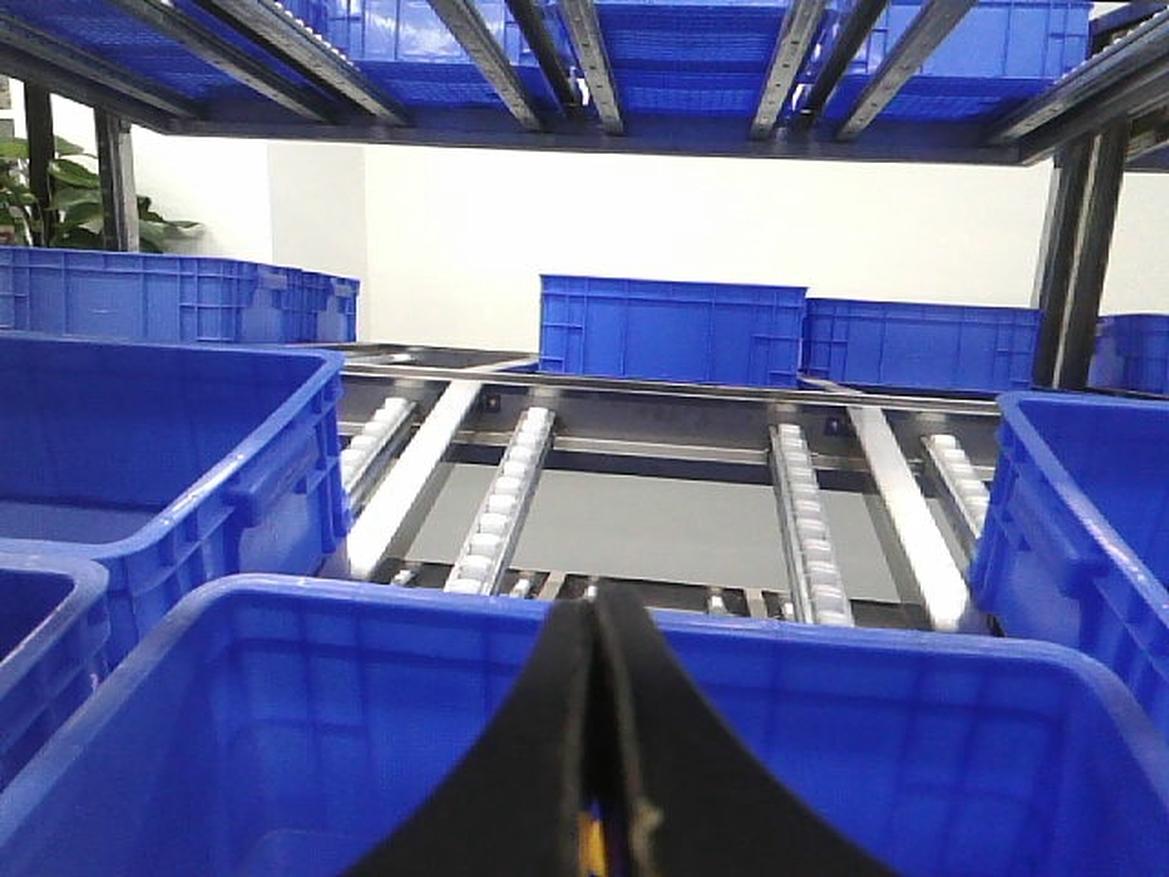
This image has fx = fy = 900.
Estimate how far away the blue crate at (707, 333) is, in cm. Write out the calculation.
Actual size ≈ 42.6 cm
Edges: (542, 325), (799, 337)
Apparent size = sqrt((799 - 542)^2 + (337 - 325)^2) = 257 px
Distance from the camera = focal length * actual size / apparent size = 900 * 42.6 / 257 = 149.2 cm
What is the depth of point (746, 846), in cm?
6.4
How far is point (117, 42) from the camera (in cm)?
163.3
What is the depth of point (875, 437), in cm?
102.4
